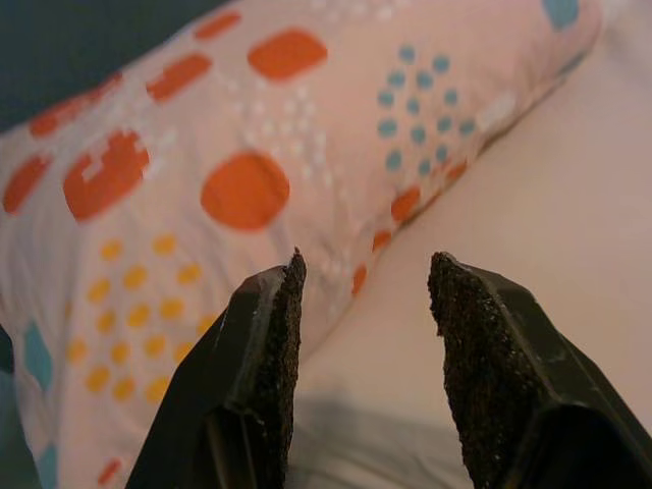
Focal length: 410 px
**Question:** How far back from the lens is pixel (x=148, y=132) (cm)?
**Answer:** About 29.6cm from the camera.

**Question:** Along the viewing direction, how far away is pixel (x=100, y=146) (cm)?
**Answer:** About 30.6cm from the camera.

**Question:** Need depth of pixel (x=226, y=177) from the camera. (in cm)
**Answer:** The camera is 27.5cm from pixel (x=226, y=177).

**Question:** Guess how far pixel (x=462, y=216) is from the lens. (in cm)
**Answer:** 35.8cm from the camera.

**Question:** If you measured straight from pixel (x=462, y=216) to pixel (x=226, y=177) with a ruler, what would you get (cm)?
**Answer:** Around 20.3cm.

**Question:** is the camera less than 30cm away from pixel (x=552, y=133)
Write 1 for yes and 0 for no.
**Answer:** 0

